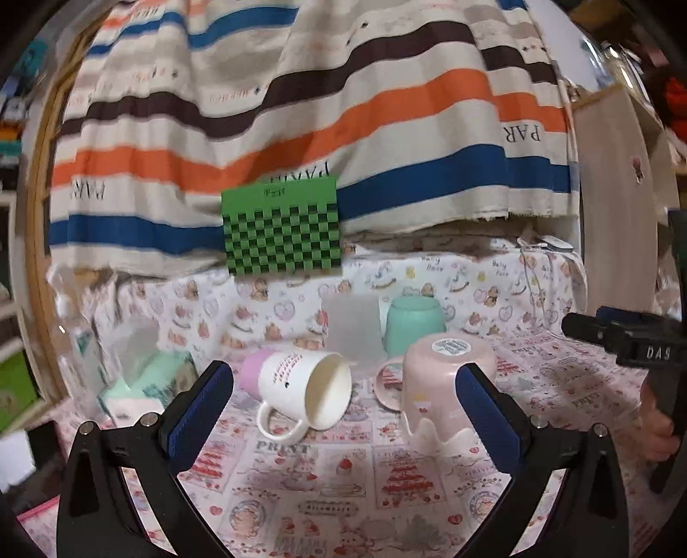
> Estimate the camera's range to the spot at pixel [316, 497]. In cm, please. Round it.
~16 cm
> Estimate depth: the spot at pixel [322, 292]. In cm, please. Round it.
~40 cm
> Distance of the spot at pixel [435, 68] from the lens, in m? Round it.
~0.31 m
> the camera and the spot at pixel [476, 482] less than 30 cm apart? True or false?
true
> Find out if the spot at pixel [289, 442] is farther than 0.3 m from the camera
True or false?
false
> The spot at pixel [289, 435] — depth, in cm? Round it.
~21 cm
